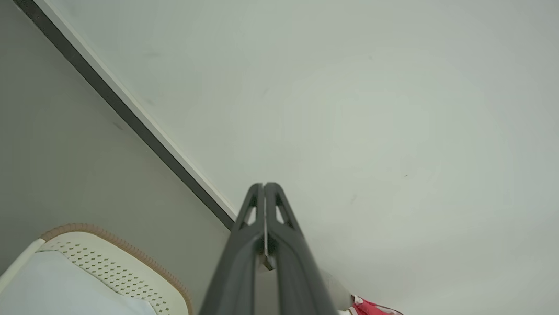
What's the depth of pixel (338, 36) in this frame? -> about 563 millimeters
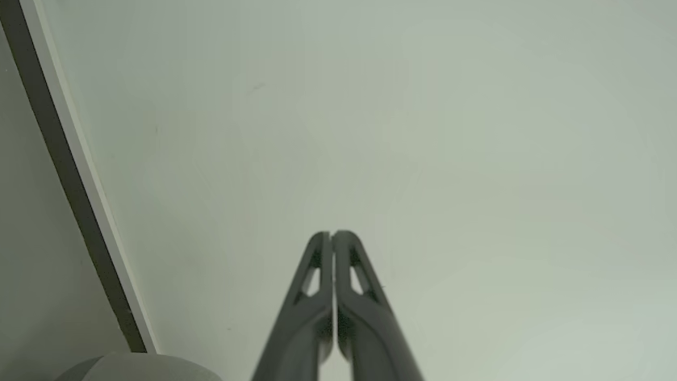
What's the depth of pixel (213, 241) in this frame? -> about 758 millimeters
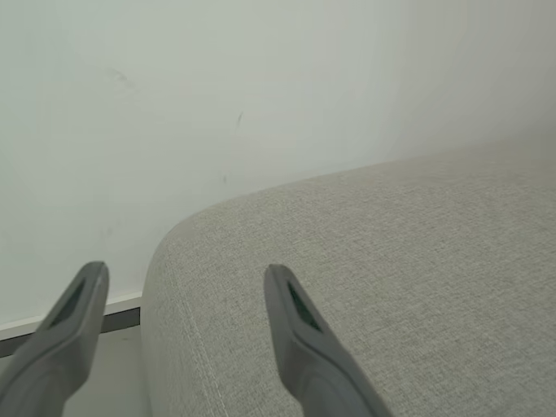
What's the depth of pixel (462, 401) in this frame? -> about 190 millimeters
